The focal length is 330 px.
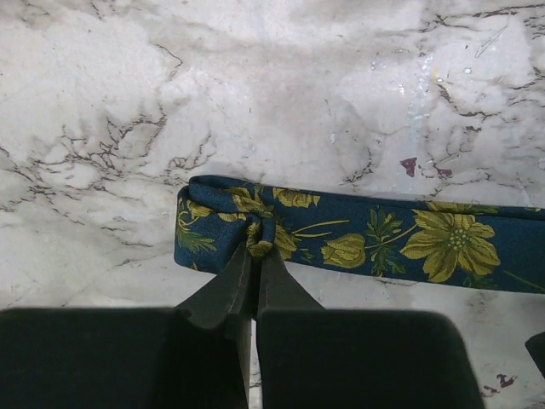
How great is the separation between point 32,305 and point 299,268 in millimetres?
164

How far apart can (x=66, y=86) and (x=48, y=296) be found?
4.83 inches

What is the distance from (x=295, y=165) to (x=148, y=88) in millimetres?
80

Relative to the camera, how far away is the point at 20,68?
0.532 ft

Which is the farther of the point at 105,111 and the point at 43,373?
the point at 105,111

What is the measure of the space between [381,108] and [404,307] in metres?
0.104

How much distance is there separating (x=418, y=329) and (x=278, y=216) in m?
0.128

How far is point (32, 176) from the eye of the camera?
17.7 centimetres

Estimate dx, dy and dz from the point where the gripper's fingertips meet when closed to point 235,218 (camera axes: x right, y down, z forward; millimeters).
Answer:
(-11, -14, 1)

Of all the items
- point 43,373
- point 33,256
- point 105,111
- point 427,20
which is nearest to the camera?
point 43,373

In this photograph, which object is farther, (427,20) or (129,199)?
(129,199)

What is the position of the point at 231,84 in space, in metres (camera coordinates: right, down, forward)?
(-0.021, -0.058, 0.156)

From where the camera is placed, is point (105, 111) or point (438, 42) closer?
point (438, 42)

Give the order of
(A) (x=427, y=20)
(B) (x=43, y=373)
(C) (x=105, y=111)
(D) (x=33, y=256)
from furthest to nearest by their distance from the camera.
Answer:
(D) (x=33, y=256) → (C) (x=105, y=111) → (A) (x=427, y=20) → (B) (x=43, y=373)

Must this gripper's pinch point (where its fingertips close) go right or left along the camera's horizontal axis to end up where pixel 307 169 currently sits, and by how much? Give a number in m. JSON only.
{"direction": "right", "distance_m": 0.023}

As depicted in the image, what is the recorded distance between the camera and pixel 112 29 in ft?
0.503

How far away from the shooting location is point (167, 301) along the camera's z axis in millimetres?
191

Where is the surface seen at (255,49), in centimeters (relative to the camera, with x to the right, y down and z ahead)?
(-0.9, -7.2, 15.1)

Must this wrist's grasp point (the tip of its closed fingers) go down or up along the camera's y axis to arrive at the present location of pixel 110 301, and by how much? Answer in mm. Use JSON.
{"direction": "down", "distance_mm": 35}

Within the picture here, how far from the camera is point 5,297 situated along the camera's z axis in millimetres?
200

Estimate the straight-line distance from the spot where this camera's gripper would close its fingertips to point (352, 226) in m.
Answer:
0.045

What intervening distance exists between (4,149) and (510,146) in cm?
25.2

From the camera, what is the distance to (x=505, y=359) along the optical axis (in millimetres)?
182

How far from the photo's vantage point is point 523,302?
0.564 feet

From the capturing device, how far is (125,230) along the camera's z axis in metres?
0.181

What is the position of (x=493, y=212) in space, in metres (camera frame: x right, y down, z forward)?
(0.101, 0.002, 0.154)

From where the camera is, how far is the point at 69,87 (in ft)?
0.533
